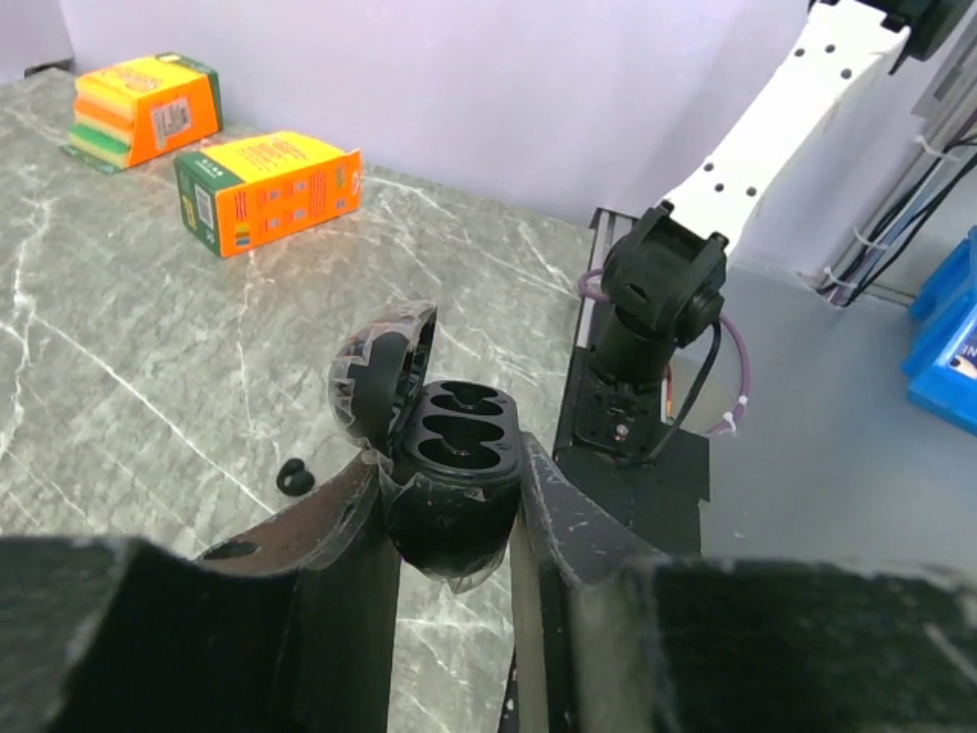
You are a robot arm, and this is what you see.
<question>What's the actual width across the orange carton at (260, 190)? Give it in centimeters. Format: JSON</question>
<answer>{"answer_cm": 9.4}</answer>
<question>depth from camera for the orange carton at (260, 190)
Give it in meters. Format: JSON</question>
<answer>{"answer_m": 0.528}</answer>
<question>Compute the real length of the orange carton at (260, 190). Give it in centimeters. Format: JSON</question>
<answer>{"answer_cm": 17.2}</answer>
